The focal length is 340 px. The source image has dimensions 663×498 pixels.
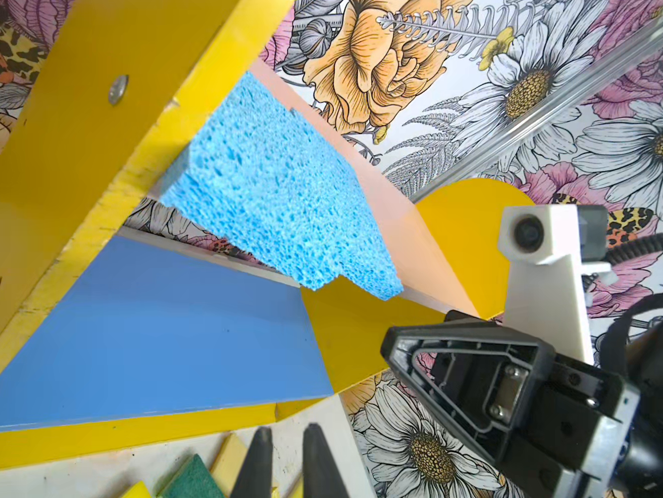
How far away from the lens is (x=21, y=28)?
333 millimetres

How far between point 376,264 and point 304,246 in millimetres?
76

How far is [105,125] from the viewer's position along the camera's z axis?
118mm

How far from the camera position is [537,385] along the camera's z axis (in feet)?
0.636

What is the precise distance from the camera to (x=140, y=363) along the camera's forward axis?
33.4cm

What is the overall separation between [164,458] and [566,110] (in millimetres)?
1000

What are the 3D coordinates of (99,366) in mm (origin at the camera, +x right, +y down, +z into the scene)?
(-223, 105, 299)

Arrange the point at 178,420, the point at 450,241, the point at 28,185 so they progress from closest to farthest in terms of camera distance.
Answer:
the point at 28,185 < the point at 178,420 < the point at 450,241

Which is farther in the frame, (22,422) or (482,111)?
(482,111)

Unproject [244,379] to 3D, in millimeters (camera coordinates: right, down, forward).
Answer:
(-119, 163, 442)

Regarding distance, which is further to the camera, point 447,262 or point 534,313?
point 447,262

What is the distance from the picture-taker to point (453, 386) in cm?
20.8

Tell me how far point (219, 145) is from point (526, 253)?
18.4cm

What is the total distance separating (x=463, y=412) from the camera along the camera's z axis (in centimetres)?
18.8

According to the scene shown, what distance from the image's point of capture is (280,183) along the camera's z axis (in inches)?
5.69

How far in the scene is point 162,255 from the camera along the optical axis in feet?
1.425

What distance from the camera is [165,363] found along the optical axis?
35.8cm

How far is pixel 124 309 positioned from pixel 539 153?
2.897ft

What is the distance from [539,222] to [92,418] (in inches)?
14.41

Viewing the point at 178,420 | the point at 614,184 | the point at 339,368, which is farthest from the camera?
the point at 614,184

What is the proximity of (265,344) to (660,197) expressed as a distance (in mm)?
769

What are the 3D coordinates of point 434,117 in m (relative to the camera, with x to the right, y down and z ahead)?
(0.203, -0.250, 0.728)

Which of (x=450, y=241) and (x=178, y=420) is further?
(x=450, y=241)
